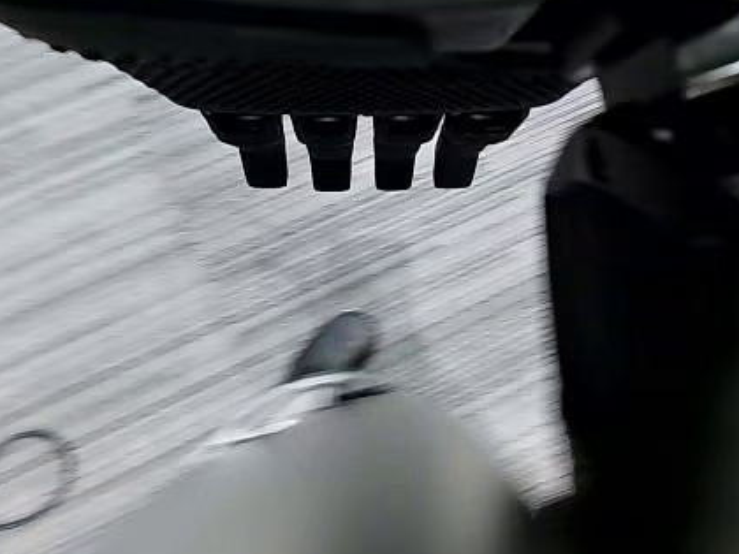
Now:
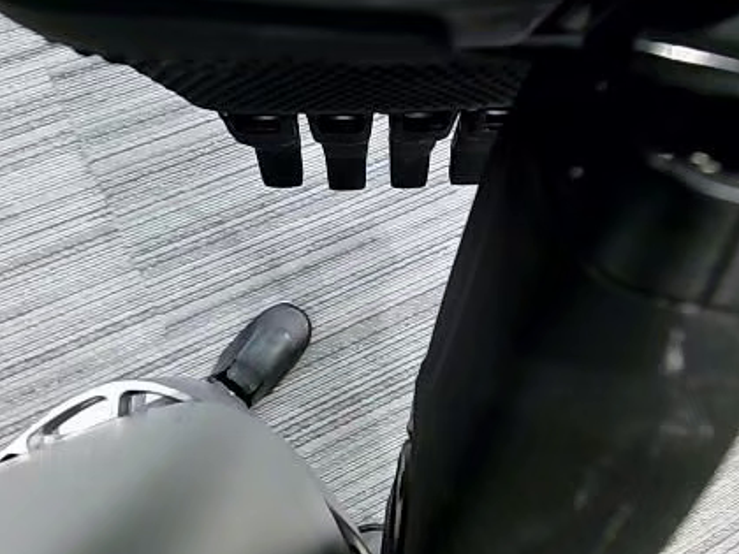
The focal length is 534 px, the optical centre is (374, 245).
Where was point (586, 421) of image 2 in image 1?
on the gripper
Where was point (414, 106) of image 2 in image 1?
on the gripper
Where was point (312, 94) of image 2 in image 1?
on the gripper
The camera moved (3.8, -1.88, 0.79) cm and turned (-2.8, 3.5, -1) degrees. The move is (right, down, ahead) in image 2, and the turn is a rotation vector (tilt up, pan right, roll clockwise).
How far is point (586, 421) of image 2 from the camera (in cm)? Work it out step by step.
Same point in image 1: it moves with the camera, so can't triangulate
Depth ≈ 4.5 cm
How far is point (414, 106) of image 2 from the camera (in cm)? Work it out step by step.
Same point in image 1: it moves with the camera, so can't triangulate
Depth ≈ 8.2 cm
